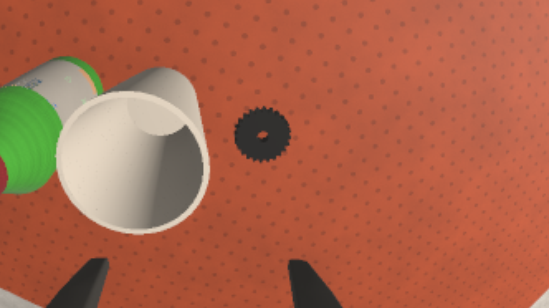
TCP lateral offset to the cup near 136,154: left by 2.0 in
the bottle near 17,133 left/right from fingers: left by 3.6 in
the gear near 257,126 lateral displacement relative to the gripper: right by 1.2 in
